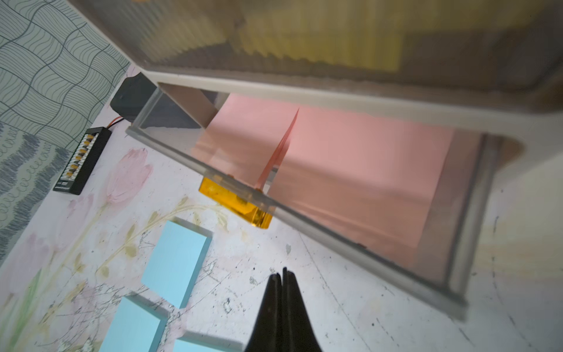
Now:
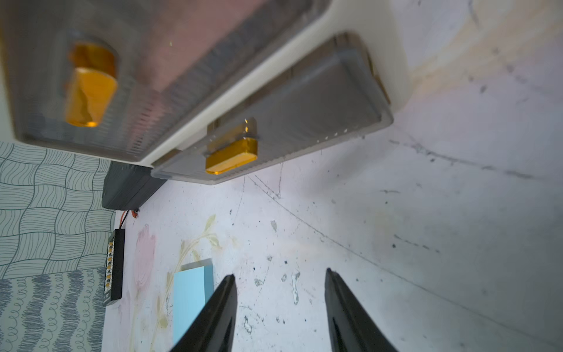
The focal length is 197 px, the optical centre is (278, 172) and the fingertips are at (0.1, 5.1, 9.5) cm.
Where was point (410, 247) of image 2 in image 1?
[382, 332]
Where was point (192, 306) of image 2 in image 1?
[180, 261]
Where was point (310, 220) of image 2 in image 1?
[321, 267]
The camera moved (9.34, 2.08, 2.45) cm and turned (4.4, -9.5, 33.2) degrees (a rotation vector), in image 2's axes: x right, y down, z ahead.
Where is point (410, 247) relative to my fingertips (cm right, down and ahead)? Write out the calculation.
Same point in image 1: (382, 332)
Lens distortion: small, but non-square pixels can throw off triangulation
Depth ≈ 11.0 cm
Right of the camera ≈ 7.4 cm
Down from the camera ≈ 3.9 cm
Offset = (right, down, depth) − fingertips = (7.4, 3.9, 11.0) − (0.1, 5.1, 9.5) = (7.3, -1.2, 1.5) cm
Between the fingers? no
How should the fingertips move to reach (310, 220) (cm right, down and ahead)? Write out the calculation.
Same point in image 1: (321, 267)
Lens distortion: small
With the camera's turn undone = (321, 267) rotated by (-4.4, 9.5, -33.2) degrees = (413, 240)
Disparity in x = 413 − 310 = 103 px
Pixels from centre = 413 − 278 = 135 px
Depth = (focal length × move right − pixels from centre × move ahead) ÷ disparity = (197 × 9.34 − 135 × 2.45) ÷ 103 = (1839.98 − 330.75) ÷ 103 = 1509.23 ÷ 103 = 14.7 cm
Right of the camera ≈ 2.4 cm
Down from the camera ≈ 3.3 cm
Offset = (right, down, depth) − fingertips = (2.4, 3.3, 14.7) − (0.1, 5.1, 9.5) = (2.3, -1.8, 5.2) cm
Between the fingers? no
